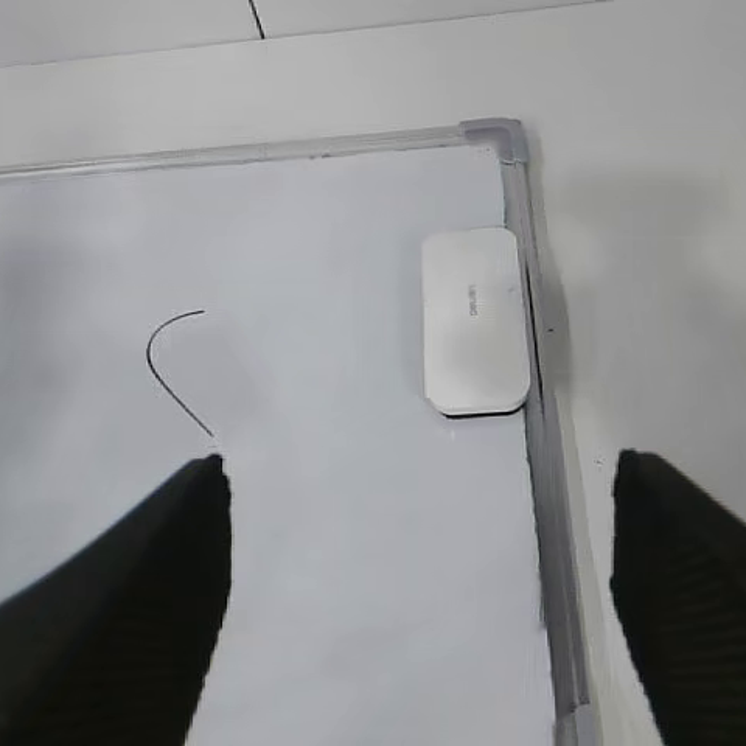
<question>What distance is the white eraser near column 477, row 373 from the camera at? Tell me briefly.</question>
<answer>Roughly 44.0 centimeters.</answer>
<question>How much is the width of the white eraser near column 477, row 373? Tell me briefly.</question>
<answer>It measures about 6.1 centimeters.</answer>
